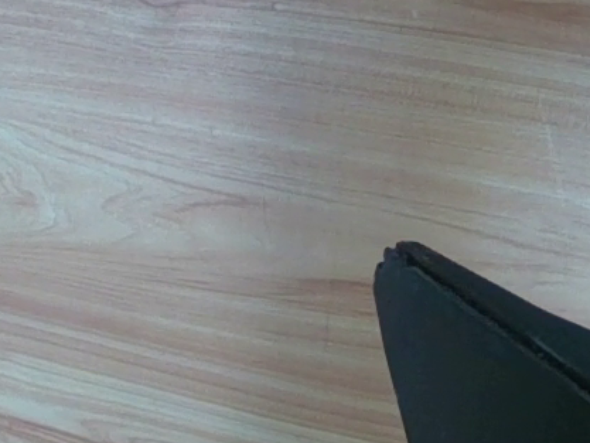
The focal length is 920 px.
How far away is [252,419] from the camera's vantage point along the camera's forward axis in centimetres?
33.1

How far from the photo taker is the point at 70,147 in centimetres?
30.1

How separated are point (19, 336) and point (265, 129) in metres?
0.138

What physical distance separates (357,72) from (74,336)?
0.150 metres

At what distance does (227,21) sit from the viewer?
267mm

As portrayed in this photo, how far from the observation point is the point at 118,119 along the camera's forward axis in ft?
0.953

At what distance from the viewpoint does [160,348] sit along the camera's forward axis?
328 millimetres

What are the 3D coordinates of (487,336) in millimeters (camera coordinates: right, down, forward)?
(21, 13, 111)

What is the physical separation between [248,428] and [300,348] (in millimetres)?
42

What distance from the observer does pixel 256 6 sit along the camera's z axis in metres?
0.263

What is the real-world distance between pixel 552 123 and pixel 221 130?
0.306ft

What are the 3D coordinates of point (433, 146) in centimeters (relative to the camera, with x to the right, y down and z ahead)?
(3.7, -2.2, 26.9)

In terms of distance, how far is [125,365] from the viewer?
336 mm

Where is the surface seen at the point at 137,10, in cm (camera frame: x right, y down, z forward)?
(-4.8, -6.4, 27.2)

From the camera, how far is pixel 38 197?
313mm

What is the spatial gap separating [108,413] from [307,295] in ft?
0.334

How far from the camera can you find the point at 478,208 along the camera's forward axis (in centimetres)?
27.4

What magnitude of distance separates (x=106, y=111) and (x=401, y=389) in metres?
0.177
